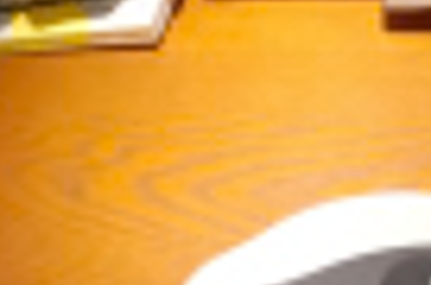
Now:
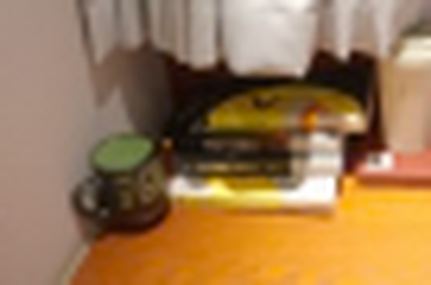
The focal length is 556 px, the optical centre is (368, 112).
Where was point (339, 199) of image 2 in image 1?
[173, 21]
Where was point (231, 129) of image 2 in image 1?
out of view
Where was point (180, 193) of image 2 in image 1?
out of view
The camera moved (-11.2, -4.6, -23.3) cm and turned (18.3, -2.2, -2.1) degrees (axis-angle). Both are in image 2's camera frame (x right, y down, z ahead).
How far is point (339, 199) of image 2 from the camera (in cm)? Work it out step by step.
In image 1: (173, 21)
Lens distortion: too large to triangulate
Depth: about 70.1 cm
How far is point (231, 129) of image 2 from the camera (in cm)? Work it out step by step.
In image 1: out of view, so can't triangulate
Depth: about 70.4 cm
